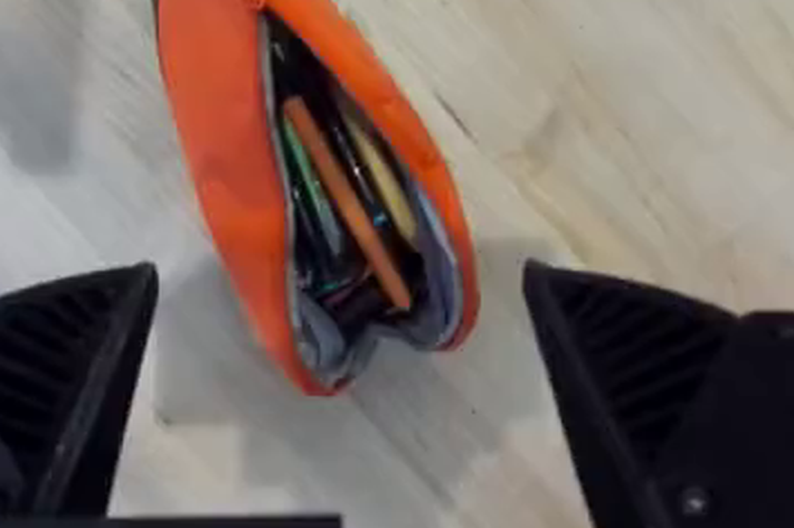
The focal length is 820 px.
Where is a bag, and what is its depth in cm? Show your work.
Pixel: (242, 159)
Opposite edges: (191, 178), (400, 85)
Size in pixels = sqrt((400 - 191)**2 + (178 - 85)**2) = 229 px
True size ~ 10.0 cm
Distance = focal length * true size / size in pixels = 820 * 10.0 / 229 = 35.8 cm
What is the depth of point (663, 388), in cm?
13.4
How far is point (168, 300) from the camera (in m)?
0.405
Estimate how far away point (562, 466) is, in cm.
42.1
